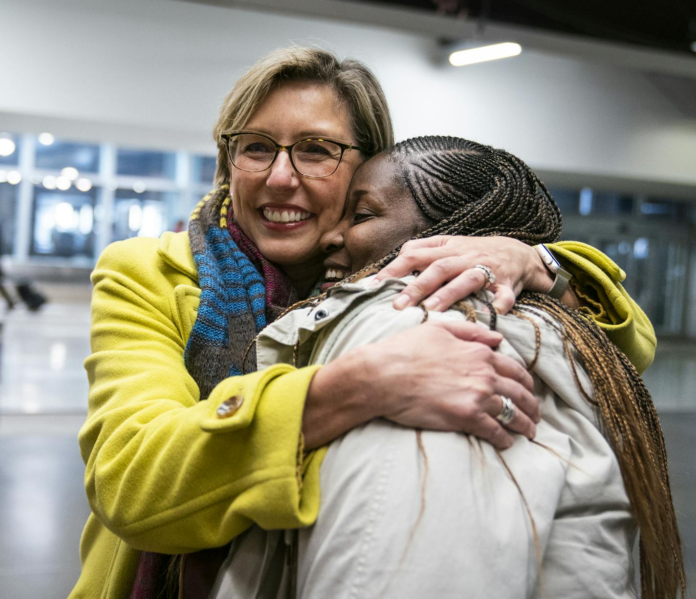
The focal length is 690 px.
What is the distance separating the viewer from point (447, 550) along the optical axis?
3.37 ft

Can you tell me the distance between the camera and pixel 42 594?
2.94 meters

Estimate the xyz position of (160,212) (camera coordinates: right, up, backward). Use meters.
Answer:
(-5.73, 2.65, -21.08)

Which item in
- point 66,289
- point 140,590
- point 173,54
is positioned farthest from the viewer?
point 66,289

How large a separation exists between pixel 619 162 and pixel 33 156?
16.9 metres

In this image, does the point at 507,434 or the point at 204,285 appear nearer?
the point at 507,434

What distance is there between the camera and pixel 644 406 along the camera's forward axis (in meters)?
1.35

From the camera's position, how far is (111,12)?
720 centimetres

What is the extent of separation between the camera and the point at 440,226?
1513mm

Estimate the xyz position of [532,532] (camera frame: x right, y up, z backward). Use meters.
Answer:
(0.29, -0.36, -1.07)

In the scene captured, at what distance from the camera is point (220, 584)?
3.91ft

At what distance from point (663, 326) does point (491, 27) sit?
35.1ft

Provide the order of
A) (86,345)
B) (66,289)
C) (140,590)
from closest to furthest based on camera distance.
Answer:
(140,590) < (86,345) < (66,289)

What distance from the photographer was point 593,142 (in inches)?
379

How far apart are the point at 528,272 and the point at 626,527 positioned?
1.76 ft

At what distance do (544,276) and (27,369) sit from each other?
7.51m

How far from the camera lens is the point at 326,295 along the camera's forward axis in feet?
4.39

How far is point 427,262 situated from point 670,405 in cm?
695

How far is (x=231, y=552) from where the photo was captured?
1.21m

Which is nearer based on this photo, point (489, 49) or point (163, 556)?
point (163, 556)

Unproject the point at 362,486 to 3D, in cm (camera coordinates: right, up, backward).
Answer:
(2, -29, -106)

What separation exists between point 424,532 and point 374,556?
0.08 metres
